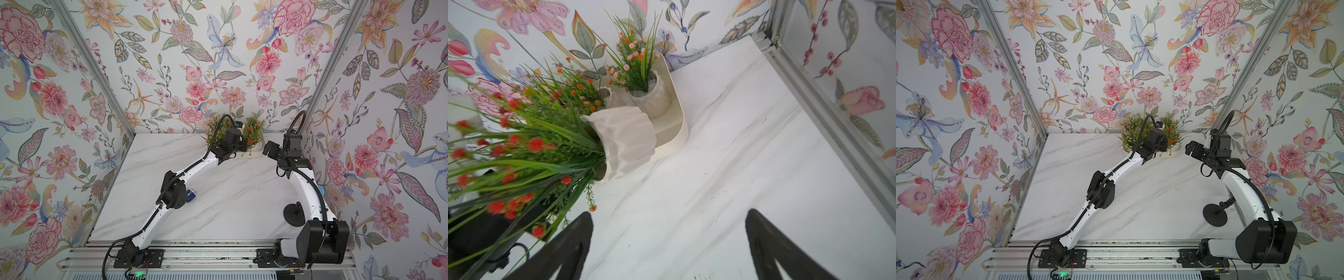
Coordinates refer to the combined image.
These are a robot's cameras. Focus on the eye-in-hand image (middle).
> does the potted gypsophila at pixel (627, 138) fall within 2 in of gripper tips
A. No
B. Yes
A
